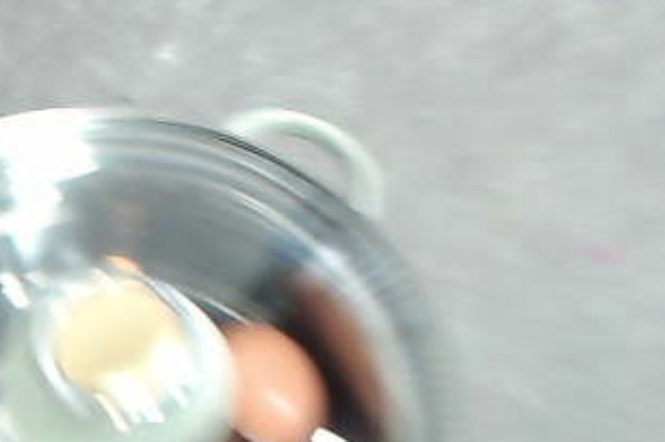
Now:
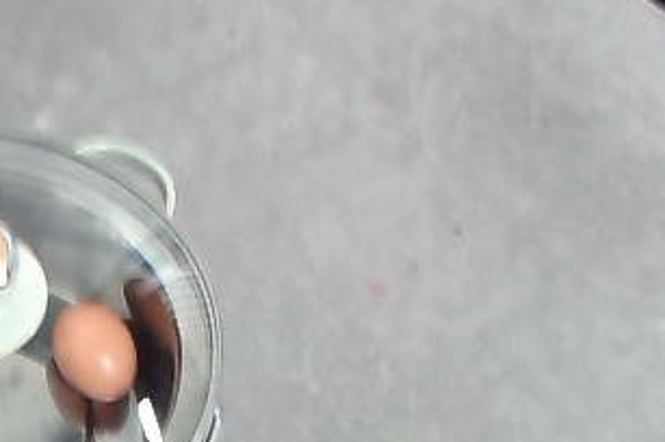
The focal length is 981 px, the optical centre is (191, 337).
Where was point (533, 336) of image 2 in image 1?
out of view
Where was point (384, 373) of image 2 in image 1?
[618, 373]
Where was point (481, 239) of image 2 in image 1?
out of view
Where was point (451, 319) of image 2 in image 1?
out of view
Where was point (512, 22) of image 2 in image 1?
out of view
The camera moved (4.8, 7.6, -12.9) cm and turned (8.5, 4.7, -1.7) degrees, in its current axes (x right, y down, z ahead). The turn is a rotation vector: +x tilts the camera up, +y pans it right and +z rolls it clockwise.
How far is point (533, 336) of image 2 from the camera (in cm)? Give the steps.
Same point in image 1: out of view, so can't triangulate
Depth by eye ≈ 67.6 cm
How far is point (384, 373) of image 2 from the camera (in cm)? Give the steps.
Same point in image 1: (618, 373)
Lens distortion: small
Without the rotation = (618, 373) rotated by (-8.5, -4.7, 1.7) degrees = (528, 529)
Disparity in y = 529 - 373 = 156 px
Pixels from centre = 529 - 337 = 192 px
Depth = (focal length * move down - pixels from centre * move ahead) / disparity = (981 * 7.6 - 192 * (-12.9)) / 156 = (7455.6 - (-2476.8)) / 156 = 9932.4 / 156 = 63.7 cm
